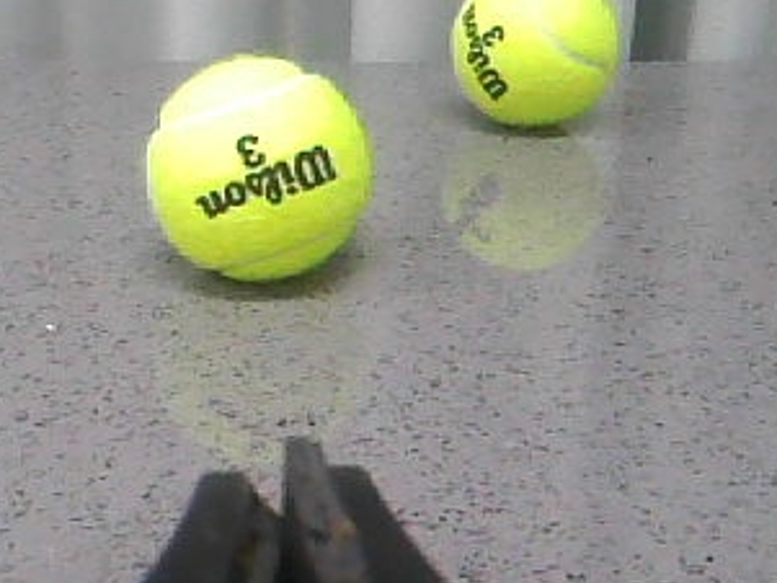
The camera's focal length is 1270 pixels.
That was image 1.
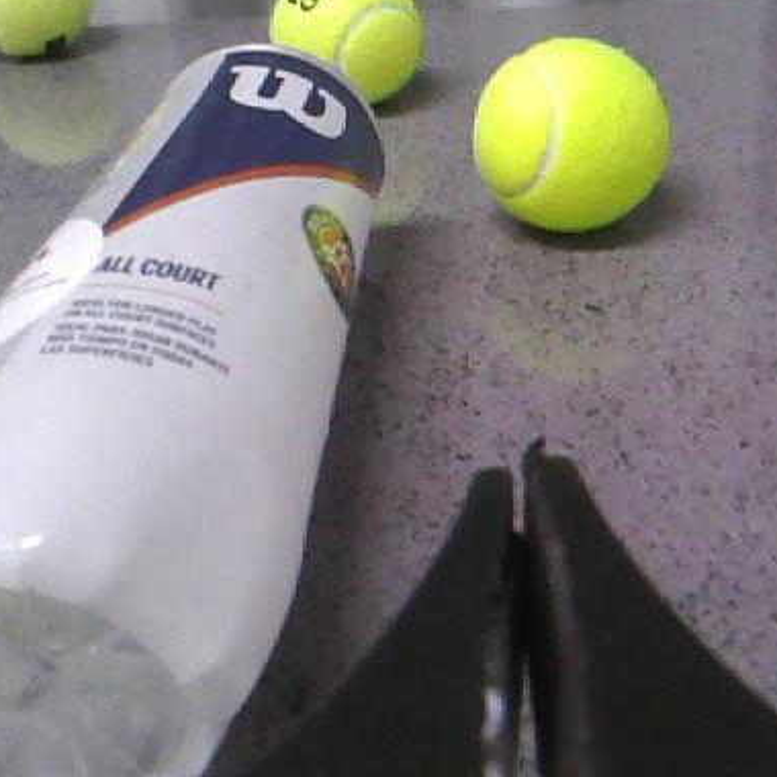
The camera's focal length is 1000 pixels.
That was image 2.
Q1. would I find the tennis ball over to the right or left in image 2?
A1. Right

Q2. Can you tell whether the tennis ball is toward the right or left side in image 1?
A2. Left

